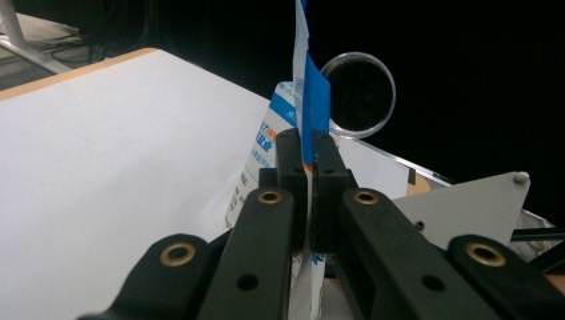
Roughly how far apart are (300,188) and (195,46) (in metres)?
1.530

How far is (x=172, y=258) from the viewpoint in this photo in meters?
0.061

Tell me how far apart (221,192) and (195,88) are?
0.741 feet

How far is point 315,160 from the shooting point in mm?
94

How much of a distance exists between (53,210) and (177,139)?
0.508 feet

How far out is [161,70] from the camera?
19.53 inches

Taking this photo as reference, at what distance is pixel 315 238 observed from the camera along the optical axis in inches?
3.55

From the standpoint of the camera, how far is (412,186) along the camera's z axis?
1.514 ft

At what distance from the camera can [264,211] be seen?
0.237 feet

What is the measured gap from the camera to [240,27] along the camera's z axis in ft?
4.300

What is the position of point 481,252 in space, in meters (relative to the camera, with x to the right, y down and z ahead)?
(0.043, 0.020, 0.062)

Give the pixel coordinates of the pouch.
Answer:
(317, 99)

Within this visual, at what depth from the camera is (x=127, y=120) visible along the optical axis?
0.381m

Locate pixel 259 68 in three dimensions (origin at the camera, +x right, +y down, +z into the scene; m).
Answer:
(-0.113, -0.444, 1.399)

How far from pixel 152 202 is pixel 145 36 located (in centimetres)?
143.3

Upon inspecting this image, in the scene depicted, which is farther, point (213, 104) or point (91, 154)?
point (213, 104)

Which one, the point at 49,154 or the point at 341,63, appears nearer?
the point at 341,63

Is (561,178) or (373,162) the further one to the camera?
(561,178)
